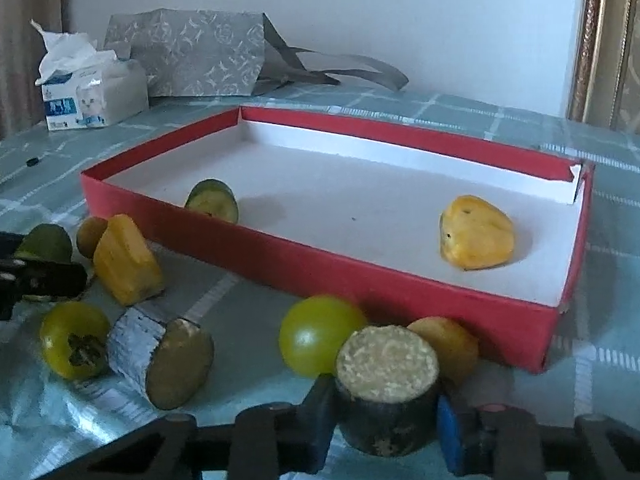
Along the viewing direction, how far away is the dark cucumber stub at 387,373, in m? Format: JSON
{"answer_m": 0.131}
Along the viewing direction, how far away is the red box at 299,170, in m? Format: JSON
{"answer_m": 0.356}
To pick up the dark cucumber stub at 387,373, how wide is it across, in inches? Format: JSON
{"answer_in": 1.1}
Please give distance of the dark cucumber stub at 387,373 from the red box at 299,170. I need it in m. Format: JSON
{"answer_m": 0.263}
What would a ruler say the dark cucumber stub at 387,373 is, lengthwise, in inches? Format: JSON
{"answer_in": 1.6}
